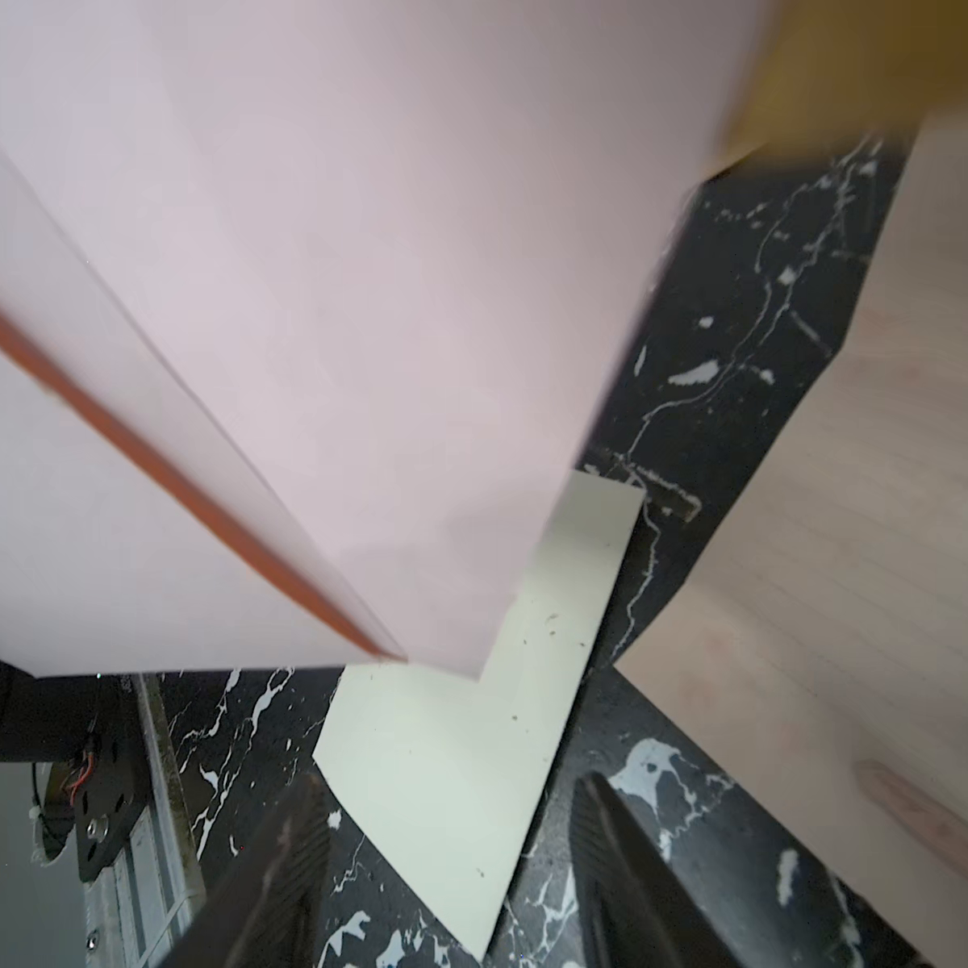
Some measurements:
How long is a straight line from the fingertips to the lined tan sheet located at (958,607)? About 0.116 meters straight-line.
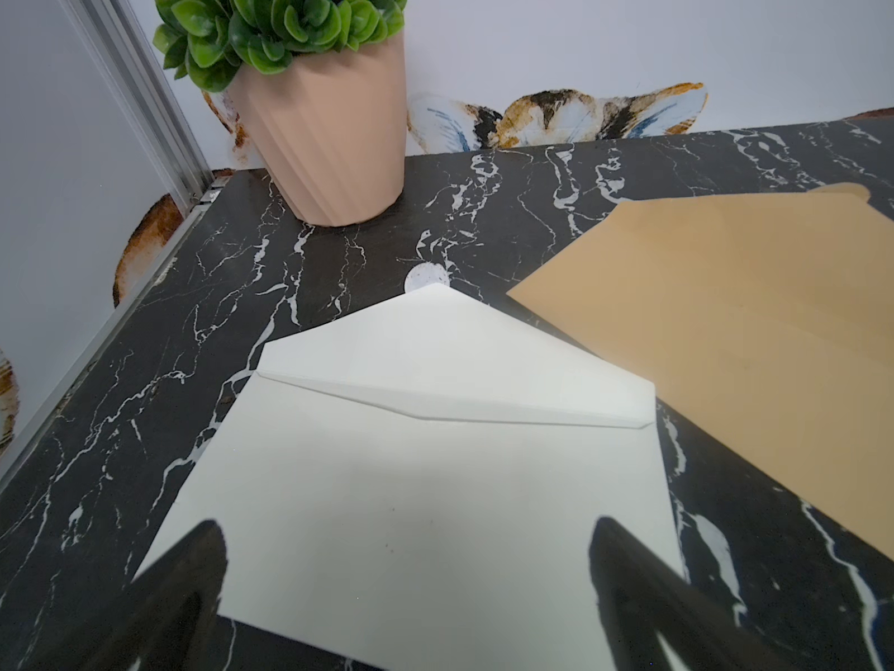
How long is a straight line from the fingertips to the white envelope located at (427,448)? About 0.088 meters straight-line.
